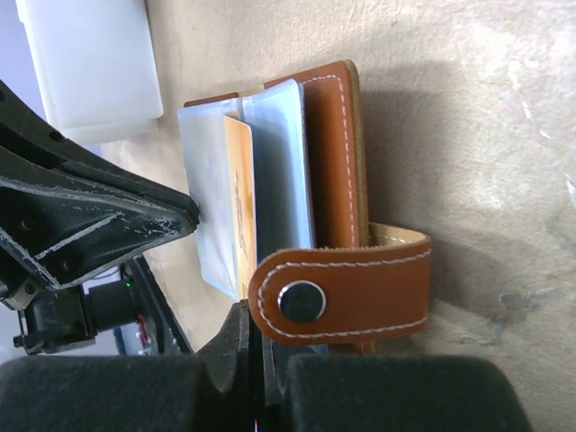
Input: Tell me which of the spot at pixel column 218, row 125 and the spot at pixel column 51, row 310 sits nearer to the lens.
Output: The spot at pixel column 218, row 125.
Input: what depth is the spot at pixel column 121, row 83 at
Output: 26.4 centimetres.
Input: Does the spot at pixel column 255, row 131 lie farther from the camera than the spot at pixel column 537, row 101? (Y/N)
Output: Y.
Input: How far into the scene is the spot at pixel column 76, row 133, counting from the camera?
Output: 25.9 centimetres.
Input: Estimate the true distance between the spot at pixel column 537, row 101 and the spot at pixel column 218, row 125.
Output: 11.1 centimetres.
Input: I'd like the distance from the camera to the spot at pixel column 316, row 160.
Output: 10.4 centimetres.
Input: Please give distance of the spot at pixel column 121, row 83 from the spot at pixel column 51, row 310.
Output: 31.7 centimetres.
